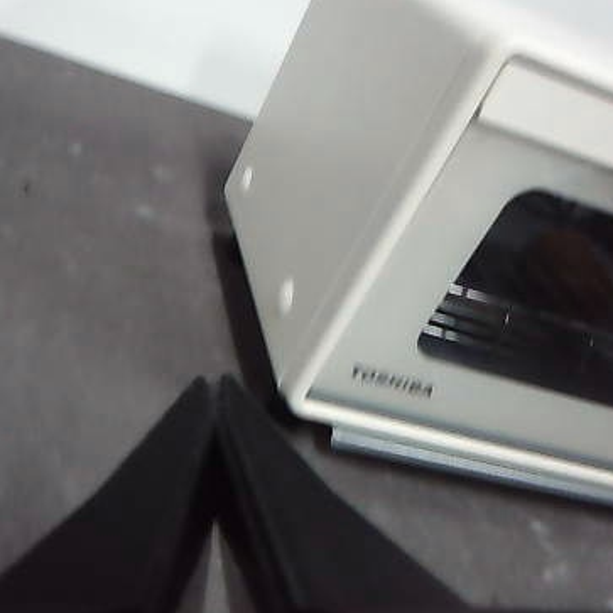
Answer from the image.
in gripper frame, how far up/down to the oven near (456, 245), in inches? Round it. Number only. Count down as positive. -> 2
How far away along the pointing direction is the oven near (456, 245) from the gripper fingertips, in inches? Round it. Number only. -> 7
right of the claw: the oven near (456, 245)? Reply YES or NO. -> YES
